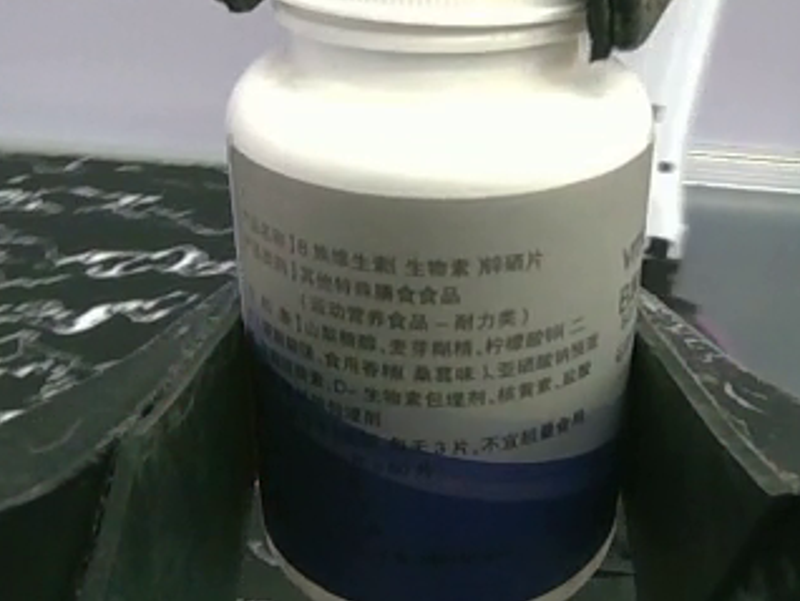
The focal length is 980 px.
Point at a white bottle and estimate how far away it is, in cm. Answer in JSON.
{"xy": [441, 250], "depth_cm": 10.0}
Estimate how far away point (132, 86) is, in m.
0.834
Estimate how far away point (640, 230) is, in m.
0.116
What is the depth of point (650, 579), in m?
0.118
